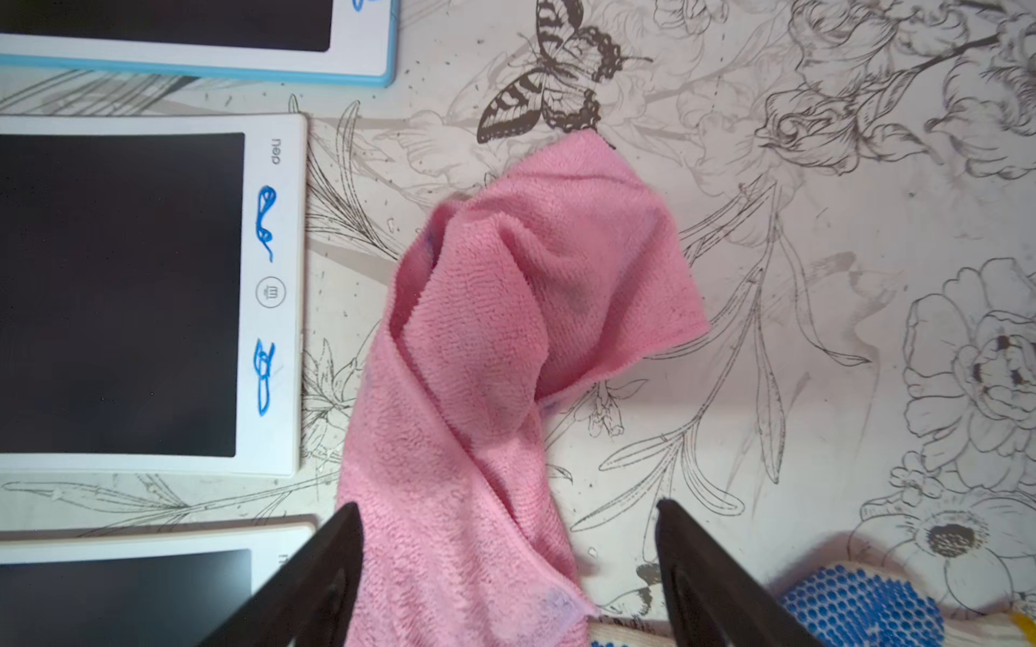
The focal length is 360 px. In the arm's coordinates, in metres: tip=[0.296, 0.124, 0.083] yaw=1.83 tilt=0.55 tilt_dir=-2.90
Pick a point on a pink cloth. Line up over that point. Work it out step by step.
Pink cloth: pixel (544, 286)
Spot straight below the gripper: (510, 456)
Error right in the image: about 0.014 m
Error up in the image: about 0.068 m
Image right, in the arm's axes = (cos(yaw), sin(yaw)) = (cos(1.83), sin(1.83)) = (-0.256, 0.967)
Image up, in the arm's axes = (-sin(yaw), cos(yaw)) = (-0.967, -0.256)
Move = error right * image right + error up * image up = 0.014 * (-0.256, 0.967) + 0.068 * (-0.967, -0.256) = (-0.069, -0.004) m
Goal = tip + move = (0.296, 0.124) + (-0.069, -0.004) = (0.227, 0.120) m
Distance to move = sqrt((-0.069)^2 + (-0.004)^2) = 0.069 m
Lined up to begin with (within 0.02 m)? 0.069 >= 0.02, so no
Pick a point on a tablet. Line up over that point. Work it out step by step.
Tablet: pixel (152, 239)
Spot straight below the gripper: (510, 456)
Error right in the image: about -0.168 m
Error up in the image: about 0.090 m
Image right, in the arm's axes = (cos(yaw), sin(yaw)) = (cos(1.83), sin(1.83)) = (-0.256, 0.967)
Image up, in the arm's axes = (-sin(yaw), cos(yaw)) = (-0.967, -0.256)
Move = error right * image right + error up * image up = -0.168 * (-0.256, 0.967) + 0.090 * (-0.967, -0.256) = (-0.044, -0.185) m
Goal = tip + move = (0.296, 0.124) + (-0.044, -0.185) = (0.252, -0.061) m
Distance to move = sqrt((-0.044)^2 + (-0.185)^2) = 0.190 m
Lined up to begin with (within 0.02 m)? 0.190 >= 0.02, so no
